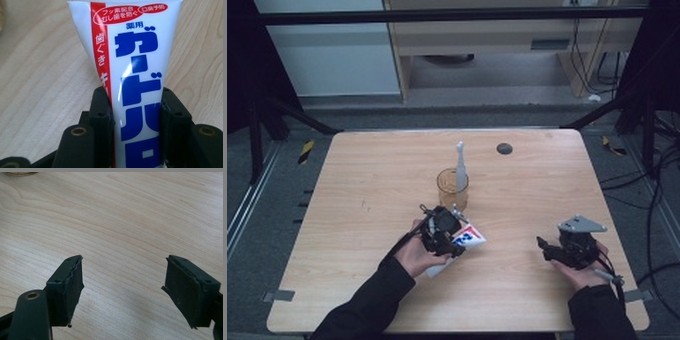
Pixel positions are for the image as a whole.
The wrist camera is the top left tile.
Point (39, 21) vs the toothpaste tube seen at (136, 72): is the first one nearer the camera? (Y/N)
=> N
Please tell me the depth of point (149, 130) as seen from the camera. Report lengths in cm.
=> 8.6
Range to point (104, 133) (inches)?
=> 3.0
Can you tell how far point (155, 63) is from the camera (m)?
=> 0.087
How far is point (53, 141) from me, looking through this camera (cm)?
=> 13.8
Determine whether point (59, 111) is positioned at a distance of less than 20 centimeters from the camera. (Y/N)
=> Y
